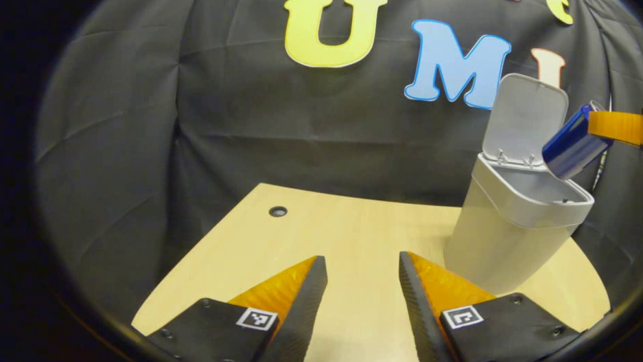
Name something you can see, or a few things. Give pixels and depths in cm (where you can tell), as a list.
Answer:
- grey bin (508, 231): 24.4 cm
- blue pop can (573, 141)
- wooden table (342, 238): 61.7 cm

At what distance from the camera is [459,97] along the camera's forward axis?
0.581 meters

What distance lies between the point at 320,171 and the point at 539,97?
28.63 inches

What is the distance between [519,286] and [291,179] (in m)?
0.850

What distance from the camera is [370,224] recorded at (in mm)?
670

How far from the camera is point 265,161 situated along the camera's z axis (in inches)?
32.96

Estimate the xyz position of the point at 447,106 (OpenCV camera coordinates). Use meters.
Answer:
(0.420, -0.284, 0.610)

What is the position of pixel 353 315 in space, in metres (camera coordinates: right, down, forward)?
(0.055, 0.338, 0.396)

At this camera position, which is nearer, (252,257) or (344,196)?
(252,257)

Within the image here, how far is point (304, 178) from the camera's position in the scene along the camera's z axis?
840 millimetres

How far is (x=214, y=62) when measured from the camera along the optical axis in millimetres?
670

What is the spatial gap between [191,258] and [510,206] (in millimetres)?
726

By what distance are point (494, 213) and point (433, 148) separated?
0.471 m

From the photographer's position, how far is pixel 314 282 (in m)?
0.114

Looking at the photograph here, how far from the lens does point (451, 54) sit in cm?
50.4

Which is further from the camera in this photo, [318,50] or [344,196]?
[344,196]

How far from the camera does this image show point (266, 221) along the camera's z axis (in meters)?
0.684
